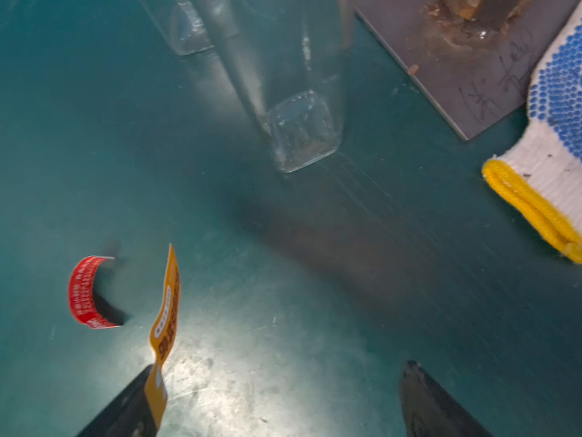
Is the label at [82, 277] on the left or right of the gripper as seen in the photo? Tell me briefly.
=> Confirmed: left.
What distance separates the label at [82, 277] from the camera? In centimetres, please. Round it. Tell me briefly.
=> Somewhere near 21 cm.
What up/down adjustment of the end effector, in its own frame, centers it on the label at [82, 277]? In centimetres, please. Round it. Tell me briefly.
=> It's 4 cm down.
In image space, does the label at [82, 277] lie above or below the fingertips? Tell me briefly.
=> In the picture, the label at [82, 277] is above the fingertips.
